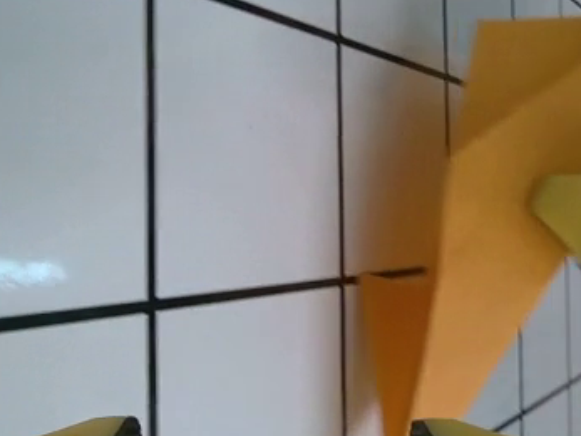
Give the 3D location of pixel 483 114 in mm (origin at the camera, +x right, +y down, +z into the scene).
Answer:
(76, -41, 266)

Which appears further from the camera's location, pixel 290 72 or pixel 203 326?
pixel 290 72

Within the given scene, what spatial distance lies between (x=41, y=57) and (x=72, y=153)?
26mm

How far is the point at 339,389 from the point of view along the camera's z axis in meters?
0.272

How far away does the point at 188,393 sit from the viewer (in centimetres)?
20.8

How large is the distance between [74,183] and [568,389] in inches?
17.63

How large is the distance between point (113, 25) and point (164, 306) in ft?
0.274

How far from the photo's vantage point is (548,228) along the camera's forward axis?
0.831ft

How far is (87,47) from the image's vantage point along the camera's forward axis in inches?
7.08

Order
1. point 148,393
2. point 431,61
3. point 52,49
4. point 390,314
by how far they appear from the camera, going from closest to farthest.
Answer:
1. point 52,49
2. point 148,393
3. point 390,314
4. point 431,61

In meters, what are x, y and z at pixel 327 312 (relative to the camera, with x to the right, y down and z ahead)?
(0.015, 0.038, 0.266)

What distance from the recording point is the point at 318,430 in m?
0.261

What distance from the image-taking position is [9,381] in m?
0.161

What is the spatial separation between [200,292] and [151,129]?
0.054 meters

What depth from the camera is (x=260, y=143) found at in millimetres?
236

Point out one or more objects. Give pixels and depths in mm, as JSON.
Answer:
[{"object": "paper plane", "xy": [496, 220], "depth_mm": 251}]

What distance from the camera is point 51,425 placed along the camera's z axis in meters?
0.170

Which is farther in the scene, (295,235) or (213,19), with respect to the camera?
(295,235)
